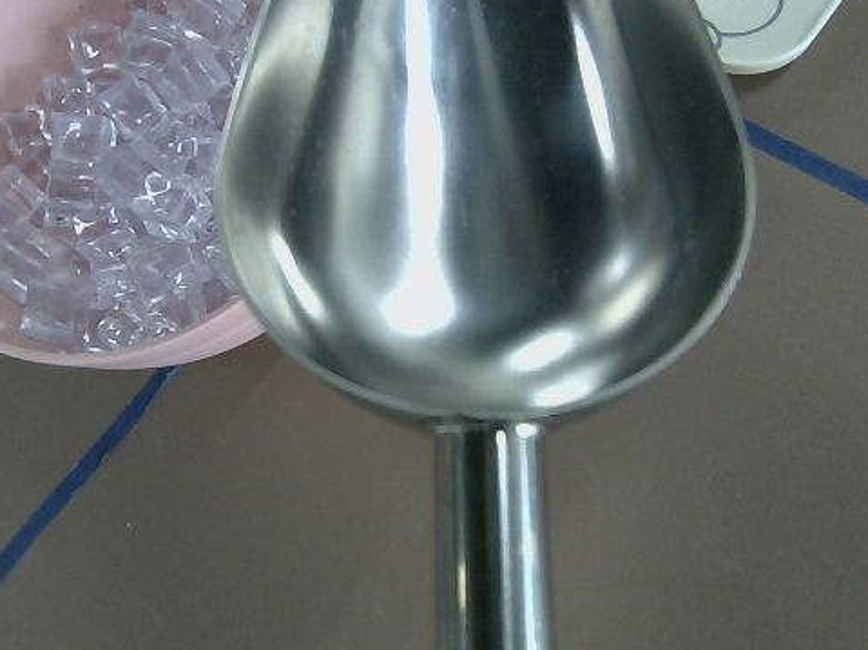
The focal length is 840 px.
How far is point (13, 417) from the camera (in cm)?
39.5
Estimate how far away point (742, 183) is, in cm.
15.2
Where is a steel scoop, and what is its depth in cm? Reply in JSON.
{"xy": [484, 185], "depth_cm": 17.2}
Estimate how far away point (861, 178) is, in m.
0.35
